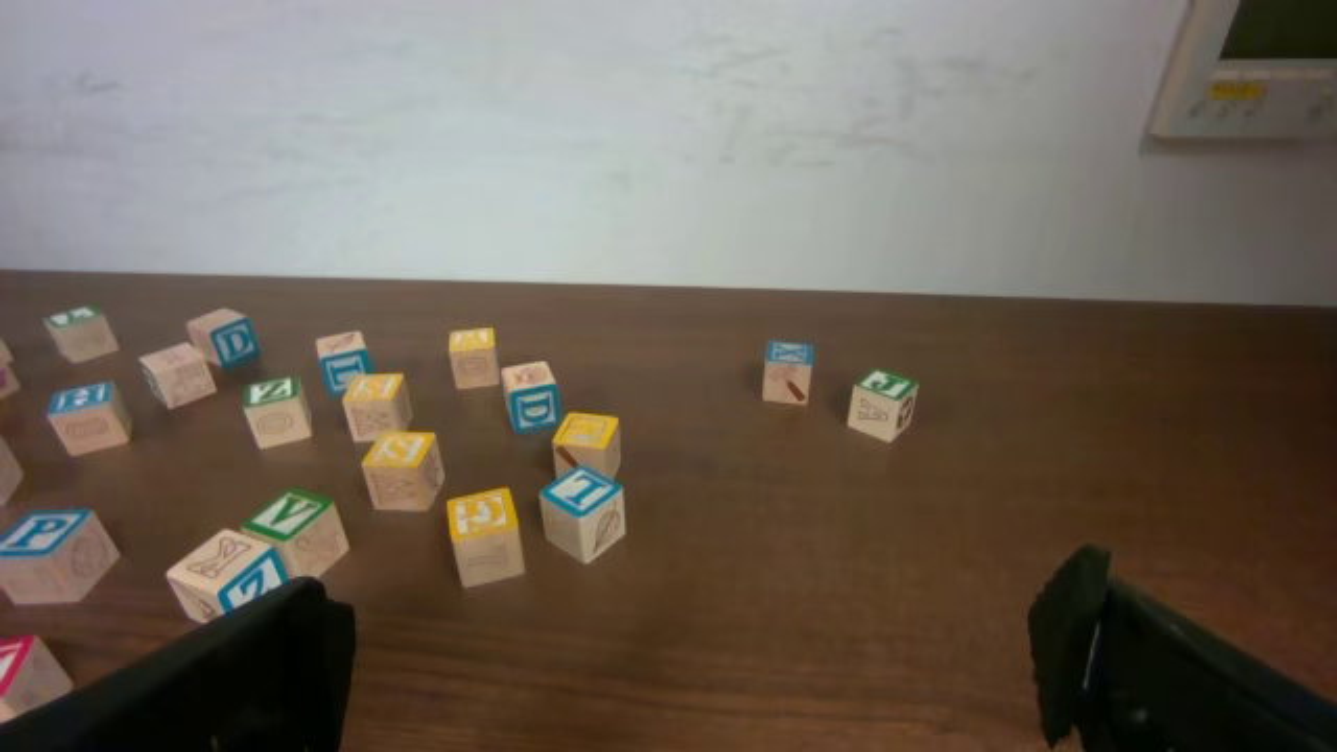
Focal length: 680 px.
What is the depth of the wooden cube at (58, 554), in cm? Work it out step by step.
Actual span ≈ 4.1 cm
Edge pixels: (57, 513), (60, 602)
Span in pixels = √((60 − 57)² + (602 − 513)²) = 89 px
Depth = focal length × actual span / span in pixels = 680 × 4.1 / 89 = 31.3 cm
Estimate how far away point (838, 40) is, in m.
0.531
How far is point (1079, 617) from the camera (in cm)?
8.4
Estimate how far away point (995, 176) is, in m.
0.575
